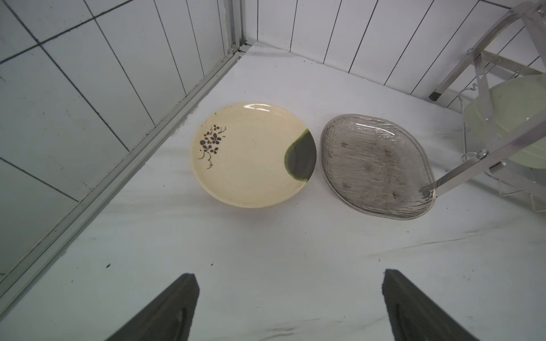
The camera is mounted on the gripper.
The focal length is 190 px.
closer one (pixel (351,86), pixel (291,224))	Pixel (291,224)
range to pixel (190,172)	228 mm
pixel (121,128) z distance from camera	262 mm
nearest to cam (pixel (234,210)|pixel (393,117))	Pixel (234,210)
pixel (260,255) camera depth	189 mm
